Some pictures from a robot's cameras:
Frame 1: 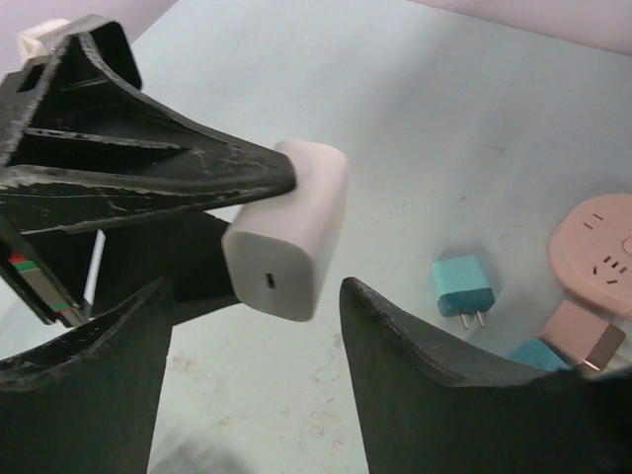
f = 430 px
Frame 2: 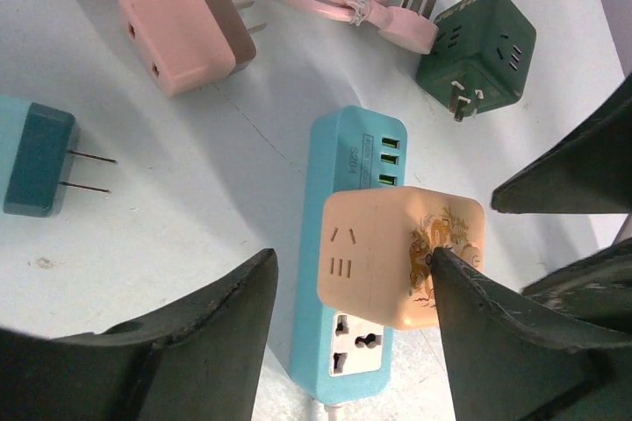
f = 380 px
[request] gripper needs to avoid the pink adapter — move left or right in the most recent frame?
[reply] right
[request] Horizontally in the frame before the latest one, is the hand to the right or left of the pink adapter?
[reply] left
